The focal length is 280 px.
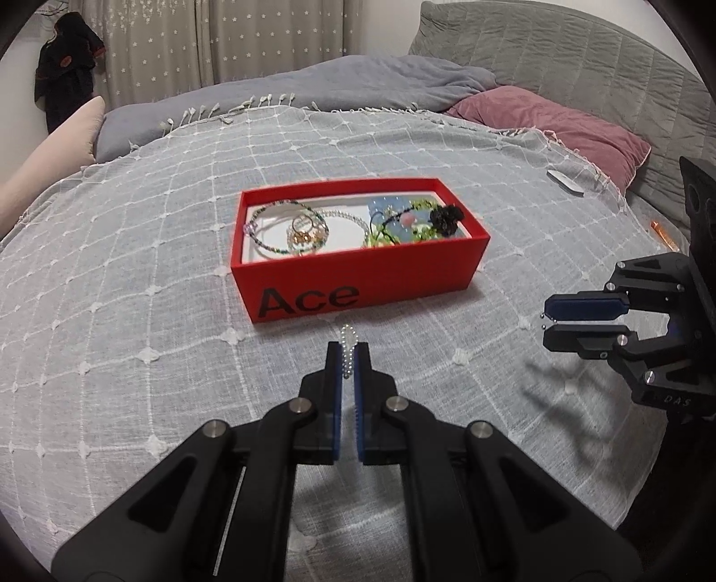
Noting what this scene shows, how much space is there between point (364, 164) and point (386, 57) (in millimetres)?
1153

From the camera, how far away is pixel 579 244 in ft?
0.909

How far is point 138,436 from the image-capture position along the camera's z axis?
0.118m

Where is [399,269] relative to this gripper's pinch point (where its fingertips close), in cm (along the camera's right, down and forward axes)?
(3.6, -4.3, 5.1)

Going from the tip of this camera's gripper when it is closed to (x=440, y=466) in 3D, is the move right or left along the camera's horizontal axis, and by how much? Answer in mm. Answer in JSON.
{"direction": "right", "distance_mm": 23}

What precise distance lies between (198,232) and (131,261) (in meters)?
0.085

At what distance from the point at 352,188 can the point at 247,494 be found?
0.740ft

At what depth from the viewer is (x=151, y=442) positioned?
118 millimetres

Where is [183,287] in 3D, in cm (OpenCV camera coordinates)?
(-13.9, 0.4, 20.7)

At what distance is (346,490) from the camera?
0.115 meters

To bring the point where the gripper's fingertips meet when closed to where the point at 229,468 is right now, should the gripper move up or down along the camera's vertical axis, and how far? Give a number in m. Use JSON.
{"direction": "down", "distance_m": 0.017}

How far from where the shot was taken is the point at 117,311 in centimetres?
18.4

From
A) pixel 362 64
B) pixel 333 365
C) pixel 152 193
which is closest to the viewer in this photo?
pixel 333 365

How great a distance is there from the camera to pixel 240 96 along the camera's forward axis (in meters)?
0.600

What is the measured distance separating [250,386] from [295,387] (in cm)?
2.8

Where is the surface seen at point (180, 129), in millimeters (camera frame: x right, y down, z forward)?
(-431, -397, 538)

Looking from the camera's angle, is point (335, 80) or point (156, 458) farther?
point (335, 80)

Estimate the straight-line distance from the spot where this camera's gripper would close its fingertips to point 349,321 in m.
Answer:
0.064

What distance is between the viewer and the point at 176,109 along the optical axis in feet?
1.808

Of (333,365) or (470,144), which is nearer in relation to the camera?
(333,365)

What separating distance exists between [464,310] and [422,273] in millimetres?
50

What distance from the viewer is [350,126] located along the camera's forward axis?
53.6cm

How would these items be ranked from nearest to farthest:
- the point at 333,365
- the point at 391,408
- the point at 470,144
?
the point at 391,408, the point at 333,365, the point at 470,144

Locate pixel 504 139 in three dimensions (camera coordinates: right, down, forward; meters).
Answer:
(0.392, -0.356, 0.535)

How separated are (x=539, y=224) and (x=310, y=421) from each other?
1.225ft

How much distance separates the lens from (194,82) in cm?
143.4

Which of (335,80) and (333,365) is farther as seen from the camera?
(335,80)
